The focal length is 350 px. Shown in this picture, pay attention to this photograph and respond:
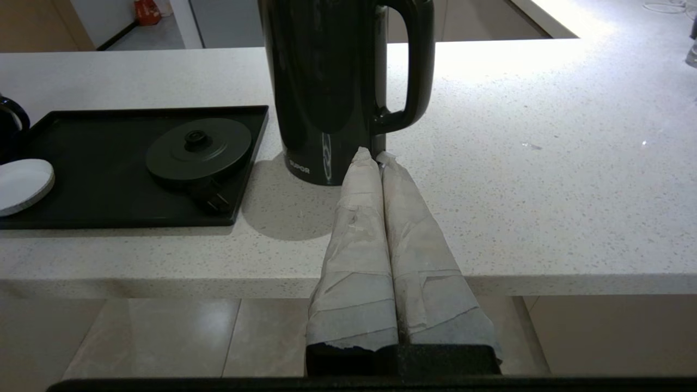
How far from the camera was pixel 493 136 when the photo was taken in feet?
1.609

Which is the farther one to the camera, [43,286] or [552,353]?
[552,353]

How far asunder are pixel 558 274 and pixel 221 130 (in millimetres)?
439

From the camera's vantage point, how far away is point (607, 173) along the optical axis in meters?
0.429

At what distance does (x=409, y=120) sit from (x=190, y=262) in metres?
0.266

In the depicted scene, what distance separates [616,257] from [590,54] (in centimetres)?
50.4

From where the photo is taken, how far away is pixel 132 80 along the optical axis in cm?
63.7

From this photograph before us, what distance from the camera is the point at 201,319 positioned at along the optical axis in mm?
1224

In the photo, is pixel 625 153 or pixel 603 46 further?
pixel 603 46

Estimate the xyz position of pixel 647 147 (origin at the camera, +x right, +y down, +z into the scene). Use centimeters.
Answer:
(39.3, -7.1, 46.0)

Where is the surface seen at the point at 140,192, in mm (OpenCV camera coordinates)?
(-259, -10, 430)

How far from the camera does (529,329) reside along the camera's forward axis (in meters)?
1.097

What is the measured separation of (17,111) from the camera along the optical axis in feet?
1.661

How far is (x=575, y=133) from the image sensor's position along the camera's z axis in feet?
1.608

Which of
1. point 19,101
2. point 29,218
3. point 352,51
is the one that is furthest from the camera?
point 19,101

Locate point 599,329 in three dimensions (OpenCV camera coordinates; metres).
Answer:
(0.596, 0.308, 0.836)

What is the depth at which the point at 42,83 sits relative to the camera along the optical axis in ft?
2.113

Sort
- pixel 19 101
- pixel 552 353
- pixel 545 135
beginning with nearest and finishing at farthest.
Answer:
pixel 545 135, pixel 19 101, pixel 552 353

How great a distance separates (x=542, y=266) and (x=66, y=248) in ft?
1.626

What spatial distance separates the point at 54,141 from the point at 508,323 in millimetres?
1215

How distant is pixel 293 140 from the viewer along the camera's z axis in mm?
402

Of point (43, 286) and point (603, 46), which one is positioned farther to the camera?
point (603, 46)

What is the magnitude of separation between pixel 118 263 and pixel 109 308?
114.5cm
